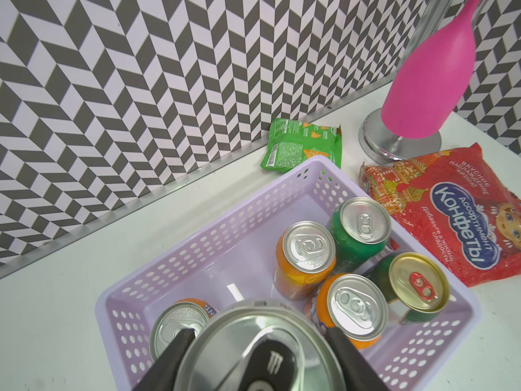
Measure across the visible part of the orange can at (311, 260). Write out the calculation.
Real span ~ 5.9 cm
Edge pixels: (276, 258), (335, 262)
Span in the image = sqrt((335 - 276)**2 + (262 - 258)**2) = 59 px
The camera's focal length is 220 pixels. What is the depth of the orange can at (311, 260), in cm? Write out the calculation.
Distance = focal length * real span / span in the image = 220 * 5.9 / 59 = 22.0 cm
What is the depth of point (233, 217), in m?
0.300
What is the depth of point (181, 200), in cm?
39.6
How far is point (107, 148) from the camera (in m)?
0.309
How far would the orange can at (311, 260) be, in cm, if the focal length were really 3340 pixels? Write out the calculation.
Distance = focal length * real span / span in the image = 3340 * 5.9 / 59 = 334.0 cm
